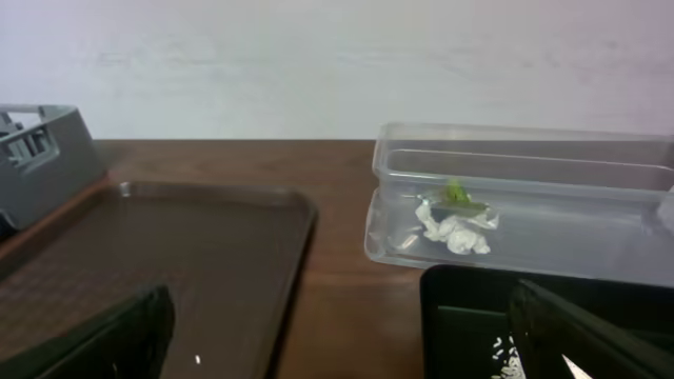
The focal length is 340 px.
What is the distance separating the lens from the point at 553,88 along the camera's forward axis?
0.546 meters

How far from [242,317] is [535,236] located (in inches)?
12.27

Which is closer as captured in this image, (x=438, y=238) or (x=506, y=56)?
(x=438, y=238)

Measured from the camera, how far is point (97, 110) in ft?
2.014

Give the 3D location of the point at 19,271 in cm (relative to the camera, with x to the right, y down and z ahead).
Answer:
(-31.8, 8.4, 34.3)

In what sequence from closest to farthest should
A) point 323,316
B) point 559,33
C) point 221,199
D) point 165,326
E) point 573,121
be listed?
point 165,326 < point 323,316 < point 221,199 < point 559,33 < point 573,121

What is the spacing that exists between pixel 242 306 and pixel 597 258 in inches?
13.65

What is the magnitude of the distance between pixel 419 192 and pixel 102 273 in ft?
1.082

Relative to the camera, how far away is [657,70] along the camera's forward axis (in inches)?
20.53

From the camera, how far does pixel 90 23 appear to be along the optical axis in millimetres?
539

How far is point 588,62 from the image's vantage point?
523 mm

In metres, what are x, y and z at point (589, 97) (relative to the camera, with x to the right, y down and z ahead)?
(0.414, -0.147, 0.548)

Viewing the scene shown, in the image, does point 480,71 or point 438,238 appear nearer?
point 438,238

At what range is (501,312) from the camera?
0.287 metres

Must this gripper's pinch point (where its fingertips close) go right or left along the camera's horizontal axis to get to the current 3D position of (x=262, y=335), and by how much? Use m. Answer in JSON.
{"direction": "left", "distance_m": 0.057}

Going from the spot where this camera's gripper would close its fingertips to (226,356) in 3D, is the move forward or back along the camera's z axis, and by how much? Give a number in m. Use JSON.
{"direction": "forward", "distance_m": 0.164}

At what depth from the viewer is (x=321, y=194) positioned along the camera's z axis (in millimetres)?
452

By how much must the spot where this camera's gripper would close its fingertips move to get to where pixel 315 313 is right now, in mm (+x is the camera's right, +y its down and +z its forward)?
(-16, 73, 199)

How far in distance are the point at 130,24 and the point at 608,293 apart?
69.1 centimetres

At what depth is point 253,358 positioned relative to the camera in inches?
10.11

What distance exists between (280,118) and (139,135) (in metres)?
0.272

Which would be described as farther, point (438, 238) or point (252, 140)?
point (252, 140)

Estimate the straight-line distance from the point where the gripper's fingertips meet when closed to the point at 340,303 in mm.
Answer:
217

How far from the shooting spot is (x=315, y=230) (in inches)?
15.27

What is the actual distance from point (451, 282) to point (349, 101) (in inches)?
14.86

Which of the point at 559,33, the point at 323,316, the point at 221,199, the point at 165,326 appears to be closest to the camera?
the point at 165,326

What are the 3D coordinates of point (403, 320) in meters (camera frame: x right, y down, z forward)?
(0.059, 0.111, 0.285)
